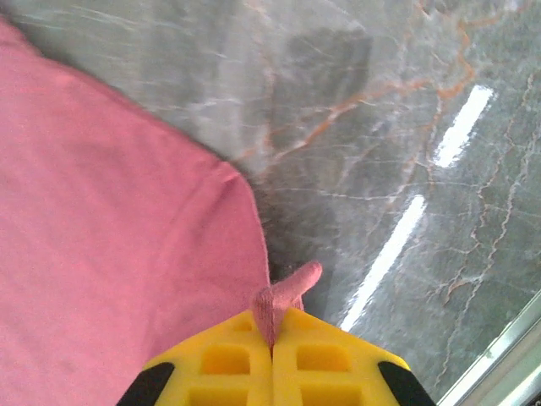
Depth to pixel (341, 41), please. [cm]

~12.0 cm

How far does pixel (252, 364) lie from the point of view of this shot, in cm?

~6.5 cm

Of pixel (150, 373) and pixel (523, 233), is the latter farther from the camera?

Yes

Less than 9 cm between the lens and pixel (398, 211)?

No

